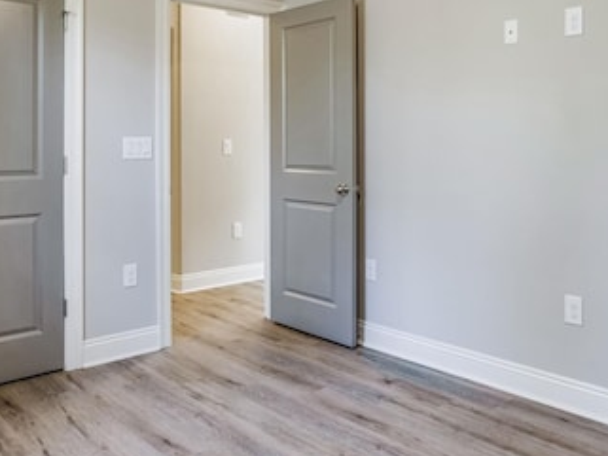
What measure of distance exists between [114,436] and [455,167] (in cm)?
204

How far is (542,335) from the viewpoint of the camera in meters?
2.86

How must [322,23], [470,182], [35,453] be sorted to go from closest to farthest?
[35,453], [470,182], [322,23]

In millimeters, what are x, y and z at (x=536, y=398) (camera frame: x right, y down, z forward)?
(1106, 795, 2903)

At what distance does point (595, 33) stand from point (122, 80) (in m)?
2.47

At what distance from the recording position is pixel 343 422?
273 centimetres

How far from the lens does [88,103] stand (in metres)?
3.25

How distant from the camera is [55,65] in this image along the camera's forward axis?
3.12 metres

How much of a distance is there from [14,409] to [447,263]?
2223 mm

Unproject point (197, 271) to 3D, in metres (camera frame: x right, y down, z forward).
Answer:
(-0.89, 0.35, 5.13)

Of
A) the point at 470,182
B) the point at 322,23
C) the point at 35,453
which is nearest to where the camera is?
the point at 35,453

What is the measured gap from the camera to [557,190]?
2.71m

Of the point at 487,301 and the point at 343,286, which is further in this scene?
the point at 343,286

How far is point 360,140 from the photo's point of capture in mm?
3609

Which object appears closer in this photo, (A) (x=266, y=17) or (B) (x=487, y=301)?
(B) (x=487, y=301)

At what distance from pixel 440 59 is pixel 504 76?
0.41 meters

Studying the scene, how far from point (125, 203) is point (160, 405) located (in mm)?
1160

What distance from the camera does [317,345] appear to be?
12.4 feet

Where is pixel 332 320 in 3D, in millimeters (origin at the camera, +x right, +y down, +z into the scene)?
(180, 558, 3766)

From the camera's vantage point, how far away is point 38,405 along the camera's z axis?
2.95 meters

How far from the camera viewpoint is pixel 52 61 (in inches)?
122

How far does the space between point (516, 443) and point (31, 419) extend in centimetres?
209

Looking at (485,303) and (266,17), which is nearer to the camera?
(485,303)
